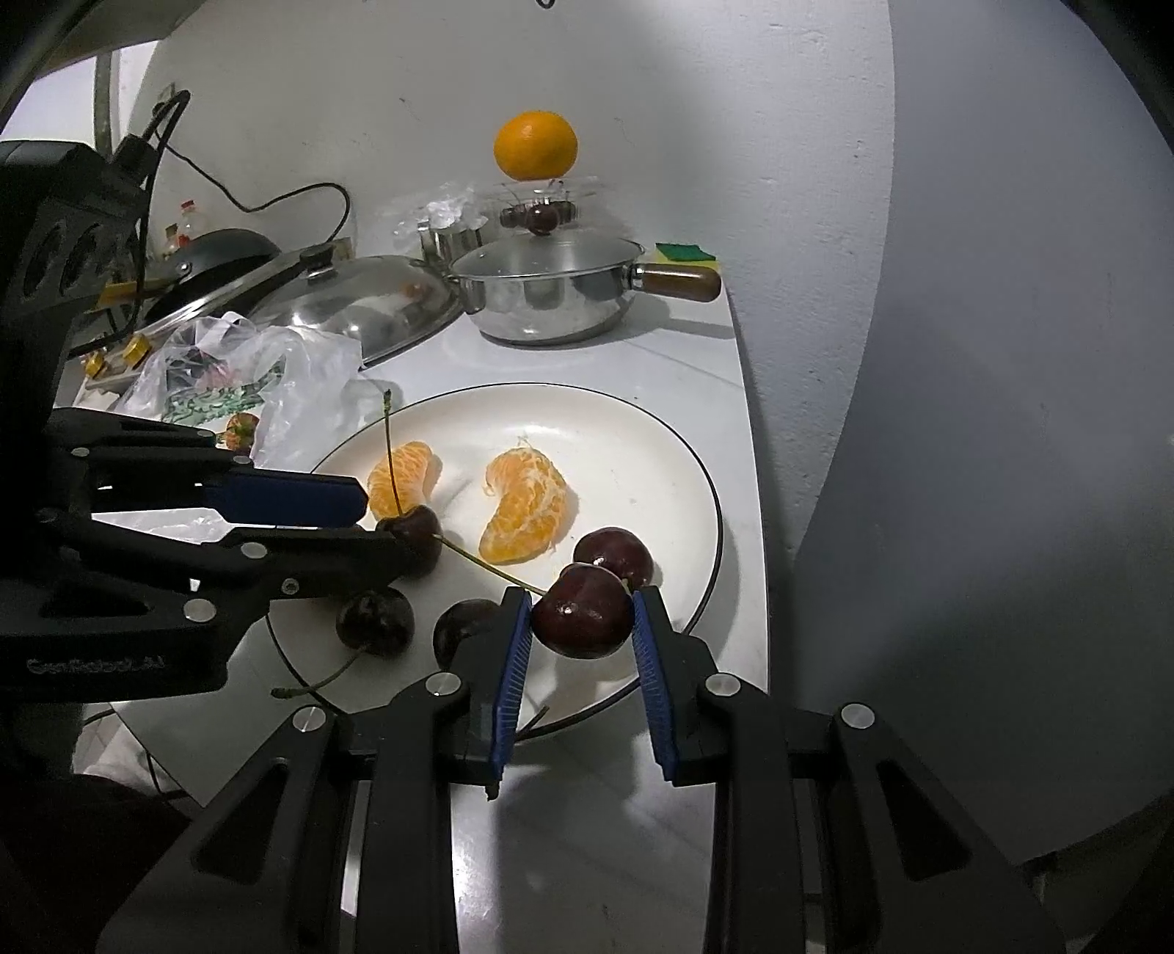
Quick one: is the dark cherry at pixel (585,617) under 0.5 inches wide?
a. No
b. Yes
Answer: a
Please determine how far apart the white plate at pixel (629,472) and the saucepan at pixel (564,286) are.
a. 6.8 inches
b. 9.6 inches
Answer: a
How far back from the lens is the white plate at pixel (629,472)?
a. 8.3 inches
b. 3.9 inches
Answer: a
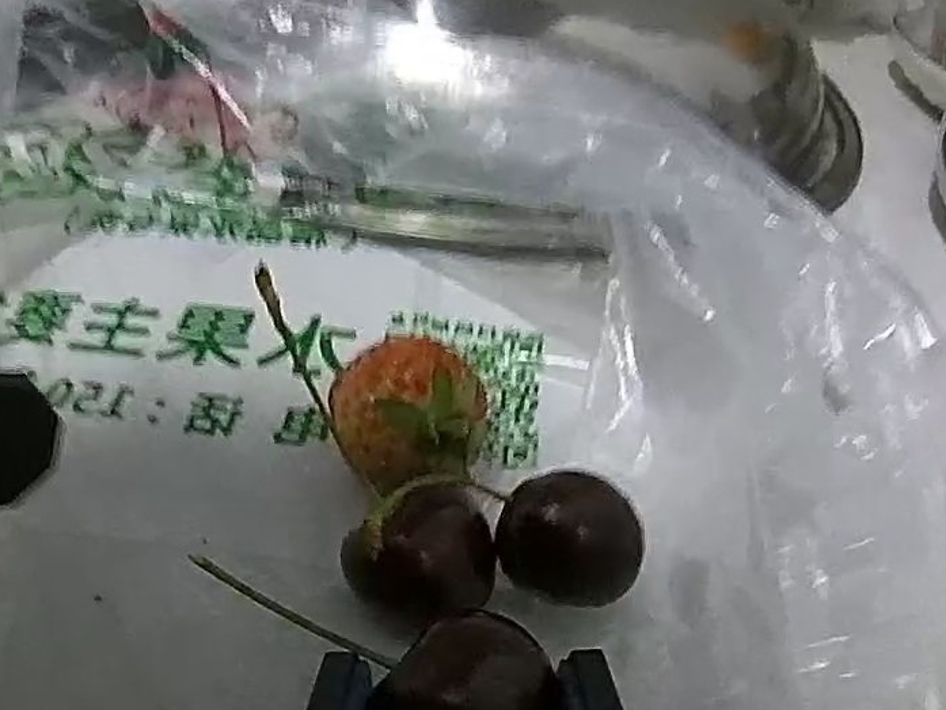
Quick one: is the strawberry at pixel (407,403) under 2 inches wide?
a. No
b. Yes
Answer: b
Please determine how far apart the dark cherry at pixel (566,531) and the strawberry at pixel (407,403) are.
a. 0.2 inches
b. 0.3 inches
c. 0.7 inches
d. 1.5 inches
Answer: d
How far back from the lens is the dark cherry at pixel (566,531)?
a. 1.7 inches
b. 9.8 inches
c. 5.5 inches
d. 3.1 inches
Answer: c
